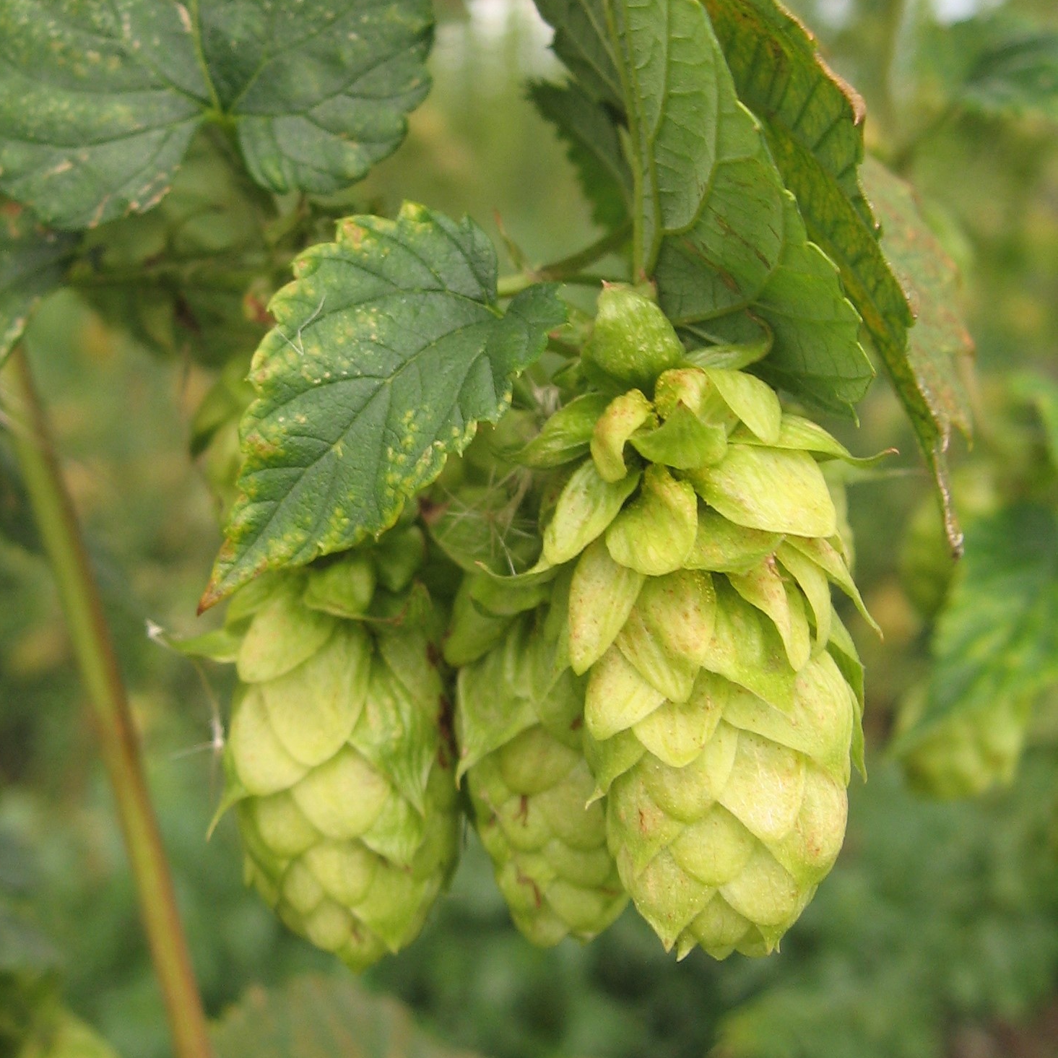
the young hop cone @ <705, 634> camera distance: 164 millimeters.
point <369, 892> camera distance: 185 millimeters.
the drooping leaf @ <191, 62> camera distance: 199 millimeters.
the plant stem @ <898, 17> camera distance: 305 millimeters.
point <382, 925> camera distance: 185 millimeters.
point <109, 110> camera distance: 197 millimeters.
